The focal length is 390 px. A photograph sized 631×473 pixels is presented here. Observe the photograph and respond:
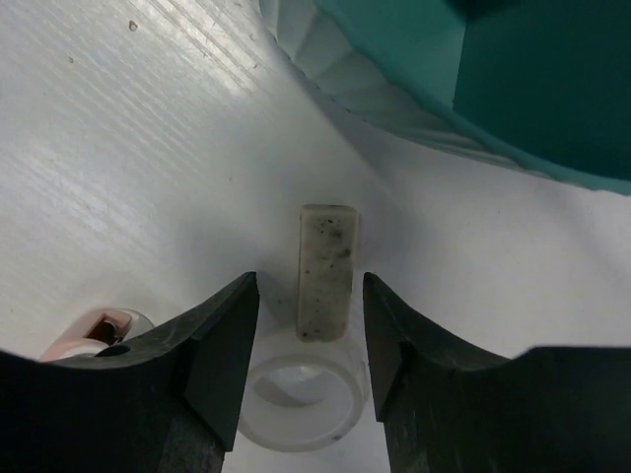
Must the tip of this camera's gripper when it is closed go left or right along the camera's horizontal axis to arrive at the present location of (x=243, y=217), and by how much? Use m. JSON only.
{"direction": "left", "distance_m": 0.025}

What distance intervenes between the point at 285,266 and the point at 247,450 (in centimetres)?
9.4

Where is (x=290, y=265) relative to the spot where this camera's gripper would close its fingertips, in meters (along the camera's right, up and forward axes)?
(-0.008, 0.006, 0.005)

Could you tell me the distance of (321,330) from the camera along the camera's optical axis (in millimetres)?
152

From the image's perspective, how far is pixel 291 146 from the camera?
0.461 feet

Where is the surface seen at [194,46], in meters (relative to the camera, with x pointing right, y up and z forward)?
(-0.043, 0.062, 0.127)

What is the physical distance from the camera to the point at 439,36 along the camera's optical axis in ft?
0.369

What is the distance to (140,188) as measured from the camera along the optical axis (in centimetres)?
13.8

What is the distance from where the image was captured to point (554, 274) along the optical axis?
0.173m

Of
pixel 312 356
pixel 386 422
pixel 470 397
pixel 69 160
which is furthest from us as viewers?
pixel 312 356

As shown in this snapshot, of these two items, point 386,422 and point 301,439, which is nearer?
point 386,422

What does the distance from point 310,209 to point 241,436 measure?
11.2cm

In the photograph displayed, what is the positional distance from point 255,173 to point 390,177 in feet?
0.168

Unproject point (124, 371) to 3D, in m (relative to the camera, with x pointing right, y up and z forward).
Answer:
(-0.028, -0.019, 0.053)

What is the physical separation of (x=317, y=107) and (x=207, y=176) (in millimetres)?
47

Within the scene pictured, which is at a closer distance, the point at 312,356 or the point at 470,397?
the point at 470,397

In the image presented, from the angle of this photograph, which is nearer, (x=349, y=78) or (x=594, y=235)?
(x=349, y=78)

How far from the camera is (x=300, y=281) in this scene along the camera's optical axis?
147 mm

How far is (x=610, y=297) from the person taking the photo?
181 mm

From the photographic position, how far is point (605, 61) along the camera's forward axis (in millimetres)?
65

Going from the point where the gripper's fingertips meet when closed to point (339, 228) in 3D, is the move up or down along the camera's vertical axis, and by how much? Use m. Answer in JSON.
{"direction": "up", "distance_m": 0.021}

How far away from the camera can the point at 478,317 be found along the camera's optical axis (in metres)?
0.174

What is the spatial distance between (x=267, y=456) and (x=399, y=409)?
0.135m

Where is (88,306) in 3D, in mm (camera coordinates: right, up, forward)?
(-91, -28, 148)

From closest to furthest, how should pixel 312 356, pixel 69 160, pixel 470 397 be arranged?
pixel 470 397 → pixel 69 160 → pixel 312 356

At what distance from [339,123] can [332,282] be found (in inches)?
2.31

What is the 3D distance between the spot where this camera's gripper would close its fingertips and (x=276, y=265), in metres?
0.015
